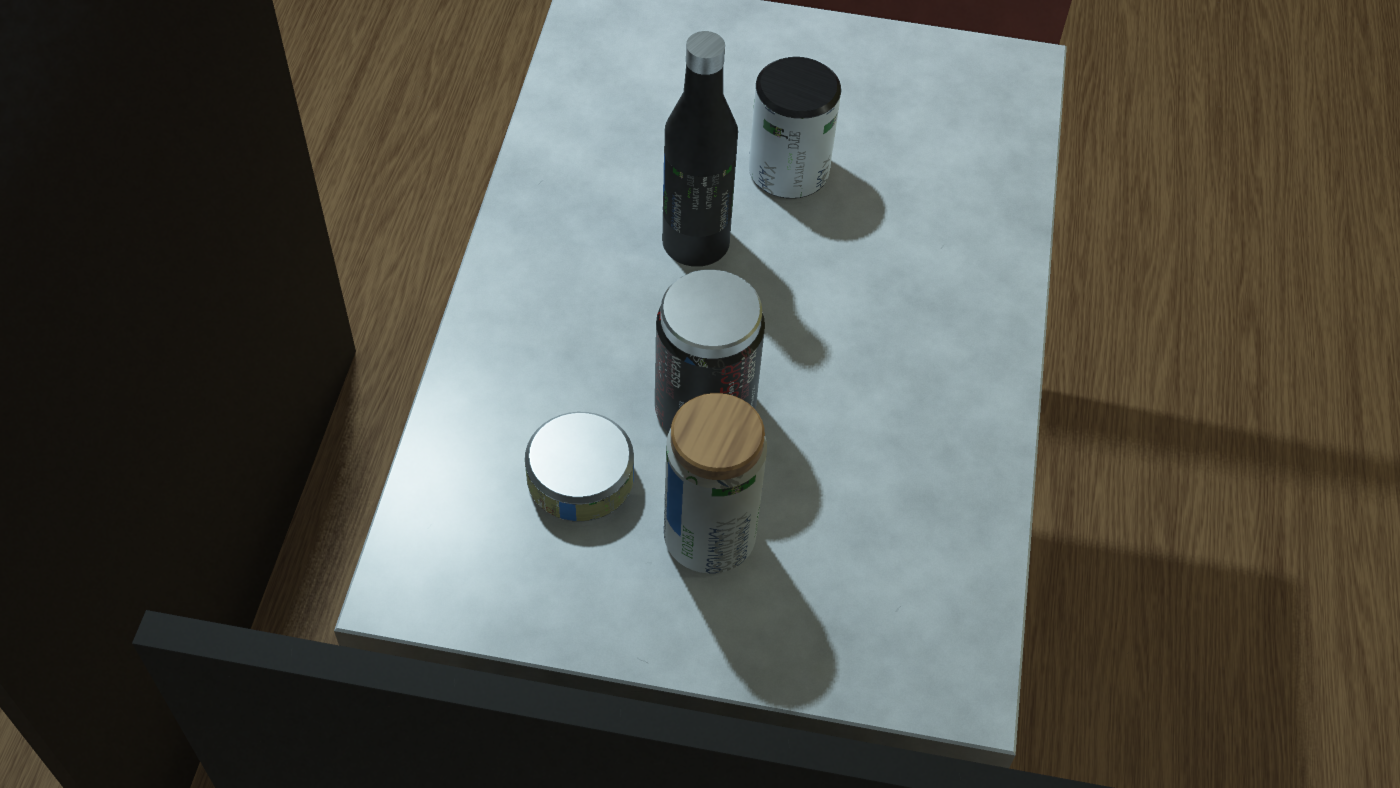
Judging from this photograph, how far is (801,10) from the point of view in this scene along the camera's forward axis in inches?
62.87

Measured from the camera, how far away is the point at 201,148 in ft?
5.315

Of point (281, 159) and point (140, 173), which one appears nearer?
point (140, 173)

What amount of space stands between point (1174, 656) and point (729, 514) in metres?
1.083

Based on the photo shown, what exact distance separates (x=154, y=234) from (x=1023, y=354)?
826 mm

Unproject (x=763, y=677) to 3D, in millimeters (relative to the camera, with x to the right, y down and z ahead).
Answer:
(47, 209, 1185)

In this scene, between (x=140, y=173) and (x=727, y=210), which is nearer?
(x=727, y=210)

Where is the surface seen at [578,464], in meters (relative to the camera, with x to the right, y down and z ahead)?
(-0.094, 0.054, 1.244)

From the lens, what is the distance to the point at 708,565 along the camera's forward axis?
1216mm

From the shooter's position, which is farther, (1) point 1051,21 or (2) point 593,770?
(1) point 1051,21

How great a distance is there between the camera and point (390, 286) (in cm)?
233.4

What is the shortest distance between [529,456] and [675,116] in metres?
0.296

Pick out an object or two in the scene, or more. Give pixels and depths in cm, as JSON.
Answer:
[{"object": "can", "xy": [579, 466], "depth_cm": 124.3}]

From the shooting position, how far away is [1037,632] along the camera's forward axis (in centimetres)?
205.1

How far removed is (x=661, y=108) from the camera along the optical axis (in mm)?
1513

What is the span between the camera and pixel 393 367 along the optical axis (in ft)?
7.389

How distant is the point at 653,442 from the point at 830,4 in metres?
0.676

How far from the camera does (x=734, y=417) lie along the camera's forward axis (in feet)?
3.726
